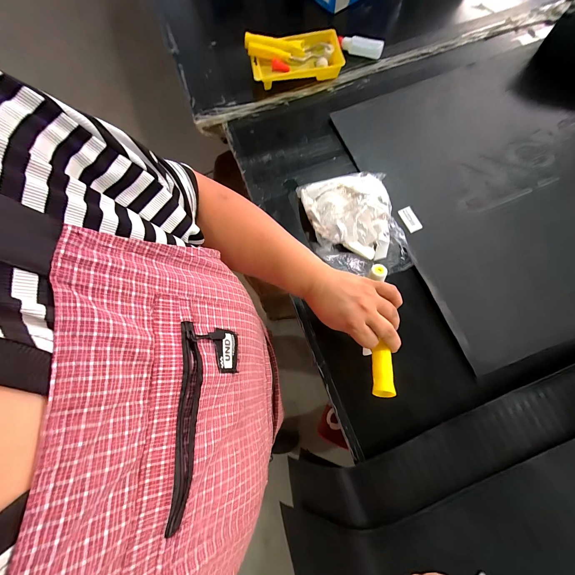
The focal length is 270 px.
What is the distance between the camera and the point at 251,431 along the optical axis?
0.851 ft

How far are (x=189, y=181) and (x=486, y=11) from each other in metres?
0.878

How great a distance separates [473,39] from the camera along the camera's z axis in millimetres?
623

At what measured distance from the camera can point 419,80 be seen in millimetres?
588

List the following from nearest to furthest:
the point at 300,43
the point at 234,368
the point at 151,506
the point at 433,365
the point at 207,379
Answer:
1. the point at 151,506
2. the point at 207,379
3. the point at 234,368
4. the point at 433,365
5. the point at 300,43

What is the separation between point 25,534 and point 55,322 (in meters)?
0.096

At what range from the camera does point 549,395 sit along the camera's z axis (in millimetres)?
416

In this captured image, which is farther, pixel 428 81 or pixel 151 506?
pixel 428 81

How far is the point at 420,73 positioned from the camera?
592 mm

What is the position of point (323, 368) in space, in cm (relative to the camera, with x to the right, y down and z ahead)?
(6.1, 13.4, 44.9)

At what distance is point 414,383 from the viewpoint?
484 mm

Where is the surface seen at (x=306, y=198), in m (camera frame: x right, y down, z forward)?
(0.035, -0.165, 0.504)

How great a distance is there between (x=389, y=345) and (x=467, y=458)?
0.235m

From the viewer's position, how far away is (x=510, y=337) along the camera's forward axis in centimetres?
46.4

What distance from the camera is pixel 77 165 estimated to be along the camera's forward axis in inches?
7.44

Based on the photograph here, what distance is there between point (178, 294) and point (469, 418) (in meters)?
0.458

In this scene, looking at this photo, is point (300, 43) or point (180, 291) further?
point (300, 43)

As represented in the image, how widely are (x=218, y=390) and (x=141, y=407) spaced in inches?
2.35

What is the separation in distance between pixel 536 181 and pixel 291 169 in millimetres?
472

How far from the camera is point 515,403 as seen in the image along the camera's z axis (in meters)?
0.413

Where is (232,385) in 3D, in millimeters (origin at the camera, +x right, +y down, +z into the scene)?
(-48, 86, 236)

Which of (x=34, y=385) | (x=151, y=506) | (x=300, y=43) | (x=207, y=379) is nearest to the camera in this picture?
(x=34, y=385)

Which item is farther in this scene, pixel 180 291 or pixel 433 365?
pixel 433 365
